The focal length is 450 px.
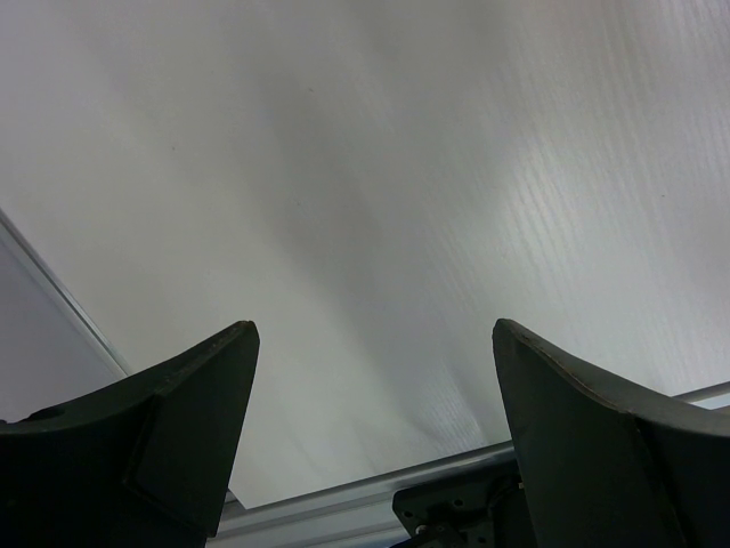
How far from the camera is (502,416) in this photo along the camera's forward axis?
287 millimetres

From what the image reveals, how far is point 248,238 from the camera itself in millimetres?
266

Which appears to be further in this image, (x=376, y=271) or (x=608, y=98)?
(x=376, y=271)

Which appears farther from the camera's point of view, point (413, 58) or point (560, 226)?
point (560, 226)

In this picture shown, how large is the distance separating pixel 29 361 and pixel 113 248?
0.137 metres

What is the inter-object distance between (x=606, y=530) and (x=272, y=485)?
0.326m

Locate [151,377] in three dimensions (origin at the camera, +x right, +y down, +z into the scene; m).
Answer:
(-0.047, 0.022, 0.095)

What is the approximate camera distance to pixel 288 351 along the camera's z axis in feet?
0.969

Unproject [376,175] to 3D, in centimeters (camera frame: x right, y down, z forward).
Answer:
(0.3, -5.3, 23.6)

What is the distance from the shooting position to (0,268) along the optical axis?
0.320 m

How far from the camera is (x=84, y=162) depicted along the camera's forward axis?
0.264 meters

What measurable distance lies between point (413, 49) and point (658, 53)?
10.7cm

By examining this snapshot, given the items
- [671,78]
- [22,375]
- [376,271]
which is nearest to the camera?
[671,78]

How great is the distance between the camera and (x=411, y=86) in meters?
0.215

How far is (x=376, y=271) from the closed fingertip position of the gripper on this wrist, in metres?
0.113

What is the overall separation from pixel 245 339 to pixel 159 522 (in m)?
0.059

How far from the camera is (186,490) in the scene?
0.312 ft

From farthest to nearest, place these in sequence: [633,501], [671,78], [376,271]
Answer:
[376,271] > [671,78] > [633,501]

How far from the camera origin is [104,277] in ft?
0.979

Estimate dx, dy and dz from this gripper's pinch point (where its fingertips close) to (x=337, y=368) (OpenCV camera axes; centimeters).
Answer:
(-2.3, 4.2, 14.5)

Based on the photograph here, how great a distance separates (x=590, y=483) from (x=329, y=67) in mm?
205

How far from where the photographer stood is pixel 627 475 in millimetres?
68

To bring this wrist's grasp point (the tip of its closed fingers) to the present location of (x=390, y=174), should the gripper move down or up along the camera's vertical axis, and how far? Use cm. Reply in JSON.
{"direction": "up", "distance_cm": 7.2}

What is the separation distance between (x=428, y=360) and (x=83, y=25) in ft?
0.872

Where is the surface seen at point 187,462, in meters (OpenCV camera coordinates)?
(-0.040, 0.041, 0.096)

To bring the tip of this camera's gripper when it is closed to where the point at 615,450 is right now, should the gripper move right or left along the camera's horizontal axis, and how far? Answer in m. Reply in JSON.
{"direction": "right", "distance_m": 0.039}

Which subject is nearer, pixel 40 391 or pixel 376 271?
pixel 376 271
